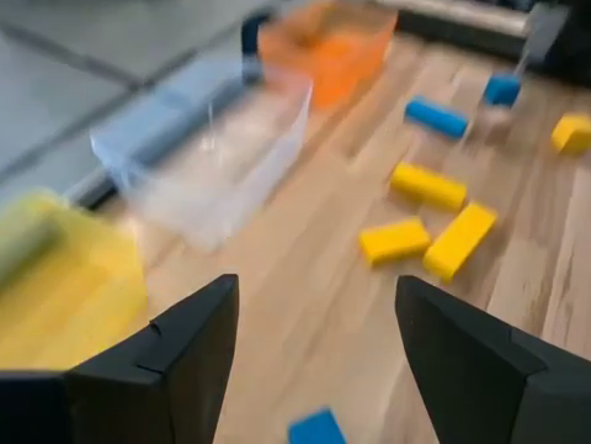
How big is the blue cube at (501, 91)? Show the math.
Real span ≈ 3.9 cm
Opposite edges: (501, 104), (503, 74)
Apparent span = √((503 − 501)² + (104 − 74)²) = 30 px
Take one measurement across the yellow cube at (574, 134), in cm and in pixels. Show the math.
Real span ≈ 4.5 cm
Opposite edges: (574, 114), (574, 153)
Apparent span = 153 − 114 = 39 px
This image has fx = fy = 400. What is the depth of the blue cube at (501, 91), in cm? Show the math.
Depth = focal length × real span / apparent span = 400 × 3.9 / 30 = 52.0 cm
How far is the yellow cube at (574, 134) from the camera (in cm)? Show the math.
Depth = focal length × real span / apparent span = 400 × 4.5 / 39 = 46.2 cm
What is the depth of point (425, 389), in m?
0.091
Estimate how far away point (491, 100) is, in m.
0.520
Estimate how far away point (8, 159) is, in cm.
169.0
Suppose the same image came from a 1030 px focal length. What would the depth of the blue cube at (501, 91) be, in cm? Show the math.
Depth = focal length × real span / apparent span = 1030 × 3.9 / 30 = 133.9 cm
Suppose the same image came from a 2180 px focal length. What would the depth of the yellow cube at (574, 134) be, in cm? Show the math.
Depth = focal length × real span / apparent span = 2180 × 4.5 / 39 = 251.5 cm
